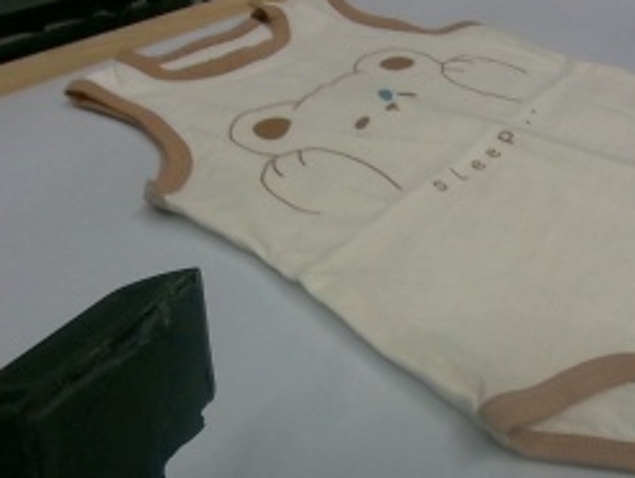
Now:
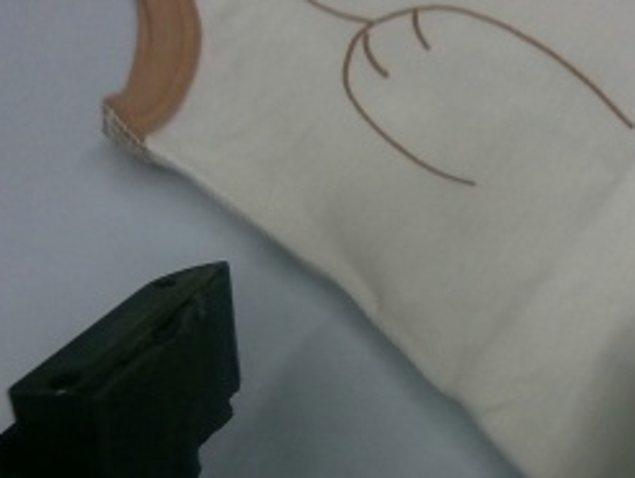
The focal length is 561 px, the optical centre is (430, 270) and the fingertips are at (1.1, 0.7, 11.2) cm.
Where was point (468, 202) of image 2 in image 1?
[316, 219]
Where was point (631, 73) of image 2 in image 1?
[403, 168]
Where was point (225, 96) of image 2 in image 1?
[203, 184]
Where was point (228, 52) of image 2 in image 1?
[205, 170]
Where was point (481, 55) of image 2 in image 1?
[330, 166]
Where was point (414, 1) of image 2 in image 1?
[300, 147]
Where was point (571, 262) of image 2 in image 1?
[360, 237]
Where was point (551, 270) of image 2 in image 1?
[349, 240]
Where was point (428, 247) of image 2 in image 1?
[293, 234]
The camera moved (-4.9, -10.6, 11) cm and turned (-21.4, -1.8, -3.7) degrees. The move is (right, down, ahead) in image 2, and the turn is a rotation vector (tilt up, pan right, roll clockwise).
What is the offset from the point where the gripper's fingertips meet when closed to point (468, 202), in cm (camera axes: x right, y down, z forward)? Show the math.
Same point in image 1: (316, 219)
Lens distortion: small
With the camera's turn undone = (316, 219) rotated by (21.4, 1.8, 3.7) degrees = (334, -18)
Disparity in y = -18 − 202 = -220 px
Pixels from centre = -18 − 270 = -288 px
Depth = (focal length × move down − pixels from centre × move ahead) / disparity = (561 × (-10.6) − (-288) × 11) / (-220) = (-5946.6 − (-3168)) / (-220) = -2778.6 / (-220) = 12.6 cm
Right of the camera = (x − centre x) × depth / focal length = (468 − 430) × 12.6 / 561 = 0.9 cm
Down from the camera = (y − centre y) × depth / focal length = (202 − 270) × 12.6 / 561 = -1.5 cm
From the fingertips = (right, down, depth) − fingertips = (0.9, -1.5, 12.6) − (1.1, 0.7, 11.2) = (-0.2, -2.2, 1.4) cm
Between the fingers? no
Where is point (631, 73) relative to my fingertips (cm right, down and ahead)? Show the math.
Same point in image 1: (403, 168)
Lens distortion: small
With the camera's turn undone = (403, 168) rotated by (21.4, 1.8, 3.7) degrees = (433, -77)
Disparity in x = 433 − 631 = -198 px
Pixels from centre = 433 − 430 = 3 px
Depth = (focal length × move right − pixels from centre × move ahead) / disparity = (561 × (-4.9) − 3 × 11) / (-198) = (-2748.9 − 33) / (-198) = -2781.9 / (-198) = 14.1 cm
Right of the camera = (x − centre x) × depth / focal length = (631 − 430) × 14.1 / 561 = 5.1 cm
Down from the camera = (y − centre y) × depth / focal length = (73 − 270) × 14.1 / 561 = -5.0 cm
From the fingertips = (right, down, depth) − fingertips = (5.1, -5.0, 14.1) − (1.1, 0.7, 11.2) = (4.0, -5.7, 2.9) cm
Between the fingers? no
